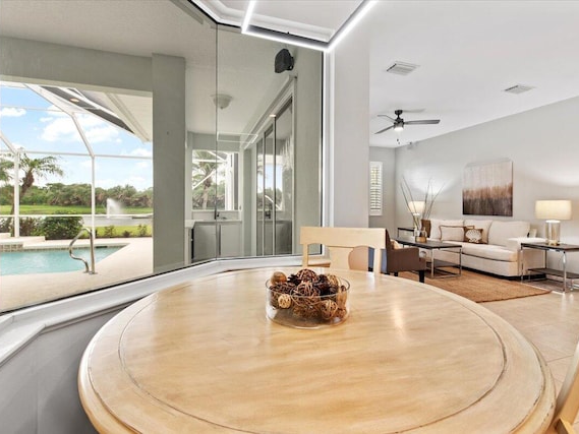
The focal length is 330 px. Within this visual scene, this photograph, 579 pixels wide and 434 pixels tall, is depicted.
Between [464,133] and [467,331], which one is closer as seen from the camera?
[467,331]

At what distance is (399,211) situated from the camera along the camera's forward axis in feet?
27.5

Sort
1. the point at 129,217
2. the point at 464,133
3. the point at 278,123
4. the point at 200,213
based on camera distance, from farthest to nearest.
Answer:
the point at 464,133 → the point at 278,123 → the point at 200,213 → the point at 129,217

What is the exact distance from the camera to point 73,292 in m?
1.41

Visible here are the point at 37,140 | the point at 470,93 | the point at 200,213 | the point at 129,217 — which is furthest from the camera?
the point at 470,93

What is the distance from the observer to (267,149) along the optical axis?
3183 mm

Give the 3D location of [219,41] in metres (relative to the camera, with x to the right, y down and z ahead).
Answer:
(-0.49, -1.24, 2.35)

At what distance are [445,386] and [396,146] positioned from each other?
846 cm

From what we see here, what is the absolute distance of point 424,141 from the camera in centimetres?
762

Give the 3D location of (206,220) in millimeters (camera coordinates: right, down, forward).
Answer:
(-580, 21, 2323)

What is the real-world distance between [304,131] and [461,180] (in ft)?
16.8

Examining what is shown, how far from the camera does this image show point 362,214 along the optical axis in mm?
2534

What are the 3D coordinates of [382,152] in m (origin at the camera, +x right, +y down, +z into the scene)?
(2.39, -1.65, 8.47)

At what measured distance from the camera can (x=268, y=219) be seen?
3.07 meters

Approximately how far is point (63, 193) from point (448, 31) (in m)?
3.18

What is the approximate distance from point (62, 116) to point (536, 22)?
356 cm

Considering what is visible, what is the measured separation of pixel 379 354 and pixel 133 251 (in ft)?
4.90

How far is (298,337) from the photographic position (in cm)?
80

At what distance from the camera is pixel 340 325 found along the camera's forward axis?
2.87 feet

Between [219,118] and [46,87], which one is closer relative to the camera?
[46,87]

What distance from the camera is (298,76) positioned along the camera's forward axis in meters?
2.70

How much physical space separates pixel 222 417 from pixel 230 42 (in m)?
2.48

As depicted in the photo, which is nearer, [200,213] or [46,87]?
[46,87]
